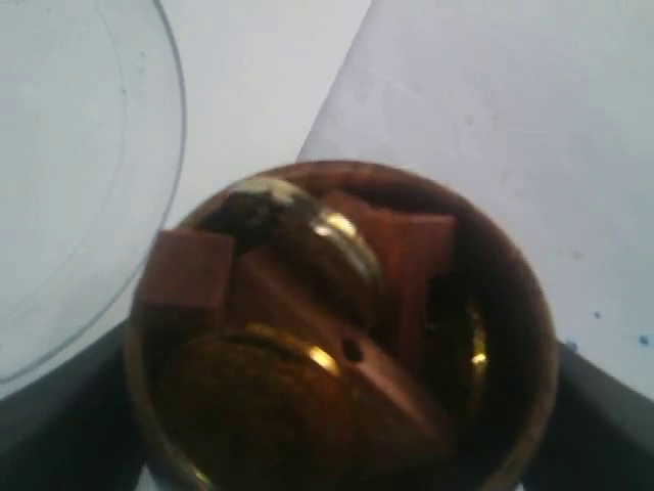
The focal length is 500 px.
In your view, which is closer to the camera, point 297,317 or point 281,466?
point 281,466

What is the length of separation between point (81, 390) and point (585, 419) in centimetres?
7.6

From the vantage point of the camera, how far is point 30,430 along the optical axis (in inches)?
2.57

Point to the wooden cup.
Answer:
(343, 326)

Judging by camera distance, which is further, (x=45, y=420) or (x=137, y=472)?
(x=137, y=472)

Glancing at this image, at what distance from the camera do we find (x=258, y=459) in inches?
2.43

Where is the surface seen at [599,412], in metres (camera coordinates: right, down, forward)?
(0.040, 0.028, 0.075)

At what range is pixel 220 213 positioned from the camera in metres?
0.10

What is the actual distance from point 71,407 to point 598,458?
77 mm

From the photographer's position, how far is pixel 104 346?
90 millimetres

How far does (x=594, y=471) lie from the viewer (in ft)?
0.25

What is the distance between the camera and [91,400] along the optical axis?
78mm

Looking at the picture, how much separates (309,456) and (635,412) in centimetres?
4.9

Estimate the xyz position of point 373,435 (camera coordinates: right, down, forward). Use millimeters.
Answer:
(6, 29, 68)

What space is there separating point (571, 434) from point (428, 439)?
30mm

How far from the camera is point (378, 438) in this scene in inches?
2.66

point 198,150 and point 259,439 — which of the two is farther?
point 198,150

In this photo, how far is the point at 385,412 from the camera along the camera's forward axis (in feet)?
0.24
